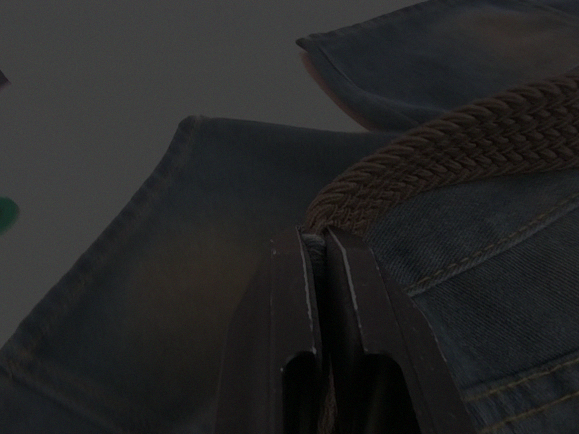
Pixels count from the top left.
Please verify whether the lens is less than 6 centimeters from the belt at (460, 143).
No

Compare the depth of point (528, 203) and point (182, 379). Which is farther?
Point (182, 379)

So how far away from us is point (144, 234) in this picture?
22.1 centimeters

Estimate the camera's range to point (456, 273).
12.5 centimeters

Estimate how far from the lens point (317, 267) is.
8.1 centimeters

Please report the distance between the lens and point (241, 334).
6.2 centimeters

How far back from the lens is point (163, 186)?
24.3 centimeters

